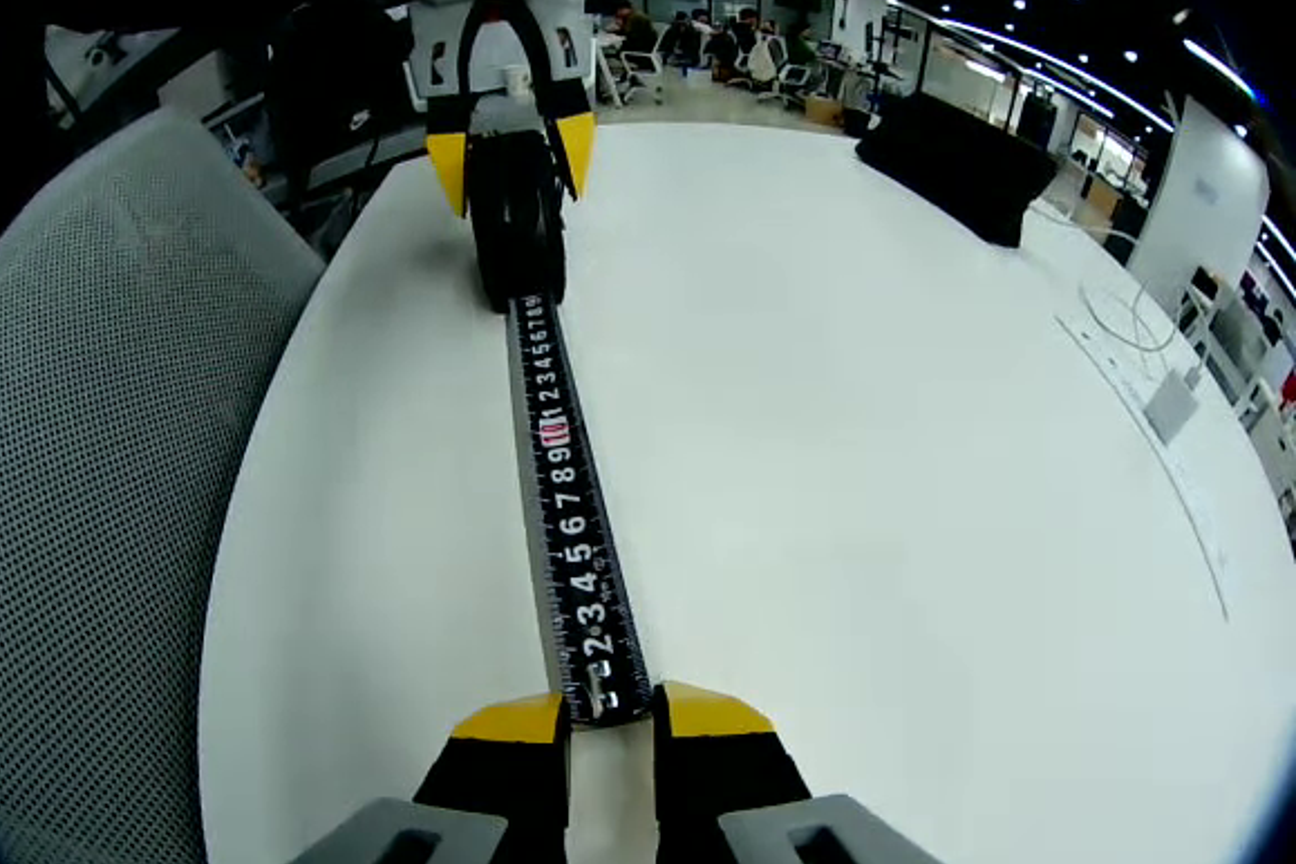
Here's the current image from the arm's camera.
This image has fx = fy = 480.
> is the tape measure over 4cm wide
no
